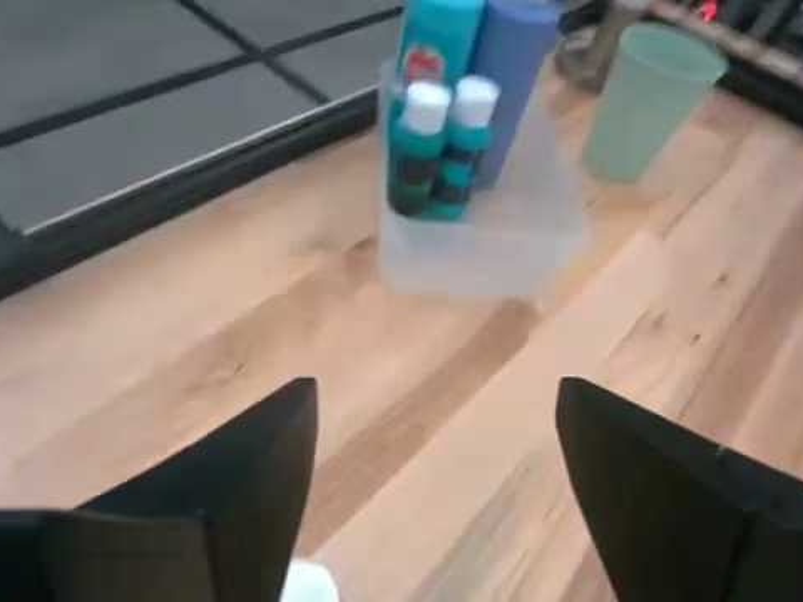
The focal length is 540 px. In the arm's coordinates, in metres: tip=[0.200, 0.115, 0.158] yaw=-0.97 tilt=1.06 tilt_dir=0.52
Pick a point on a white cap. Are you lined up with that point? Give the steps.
White cap: at (425, 92)
Spot straight below the gripper: below the image
Gap right in the image ~ 0.017 m
Gap up in the image ~ 0.256 m
Image right, in the arm's axes = (cos(yaw), sin(yaw)) = (cos(-0.97), sin(-0.97)) = (0.565, -0.825)
Image up, in the arm's axes = (-sin(yaw), cos(yaw)) = (0.825, 0.565)
Move = gap right * image right + gap up * image up = 0.017 * (0.565, -0.825) + 0.256 * (0.825, 0.565) = (0.221, 0.131) m
New position = tip + move = (0.200, 0.115) + (0.221, 0.131) = (0.421, 0.246) m
Distance to move = sqrt(0.221**2 + 0.131**2) = 0.257 m
Lined up (within 0.02 m)? 0.257 >= 0.02, so no
